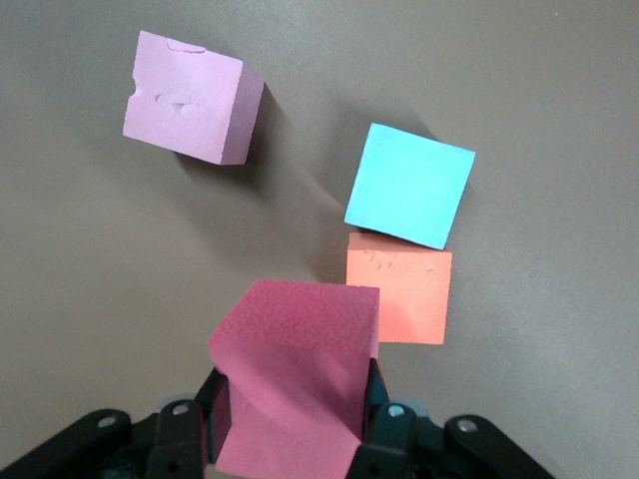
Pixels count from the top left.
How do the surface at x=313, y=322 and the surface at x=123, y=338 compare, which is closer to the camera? The surface at x=313, y=322 is closer.
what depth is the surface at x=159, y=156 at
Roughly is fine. Around 0.29 meters.
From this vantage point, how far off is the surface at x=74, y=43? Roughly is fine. 0.28 meters, roughly.
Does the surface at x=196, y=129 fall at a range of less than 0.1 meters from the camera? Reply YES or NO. NO.
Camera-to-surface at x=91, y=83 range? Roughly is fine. Around 0.28 meters.
